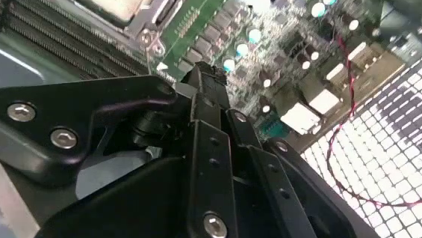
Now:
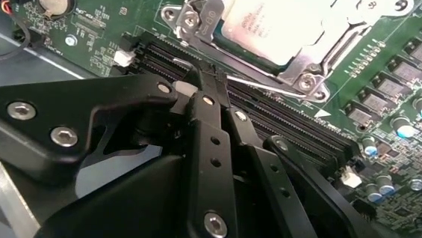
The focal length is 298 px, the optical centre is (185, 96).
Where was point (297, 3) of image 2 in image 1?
out of view
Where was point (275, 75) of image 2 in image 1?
[122, 30]
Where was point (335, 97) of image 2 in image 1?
[170, 53]
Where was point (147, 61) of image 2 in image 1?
[14, 10]
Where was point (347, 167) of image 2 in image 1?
hidden
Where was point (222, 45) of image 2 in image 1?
[79, 0]
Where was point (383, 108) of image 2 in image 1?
hidden
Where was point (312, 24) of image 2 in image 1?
out of view
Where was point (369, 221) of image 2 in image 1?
hidden
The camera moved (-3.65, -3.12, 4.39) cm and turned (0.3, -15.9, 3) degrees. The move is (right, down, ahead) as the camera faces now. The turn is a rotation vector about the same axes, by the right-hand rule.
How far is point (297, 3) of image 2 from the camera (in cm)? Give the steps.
Same point in image 1: out of view, so can't triangulate
Estimated depth ≈ 13.5 cm
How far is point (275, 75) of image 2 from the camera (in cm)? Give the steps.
Same point in image 1: (122, 30)
Lens distortion: small
With the camera's turn undone = (122, 30) rotated by (-0.3, 15.9, -3) degrees = (202, 34)
Shift in x = 202 - 275 = -73 px
Pixels from centre = 202 - 185 = 17 px
Depth = (focal length * move right - pixels from centre * move ahead) / shift = (298 * (-3.65) - 17 * 4.39) / (-73) = (-1087.7 - 74.63) / (-73) = -1162.33 / (-73) = 15.9 cm
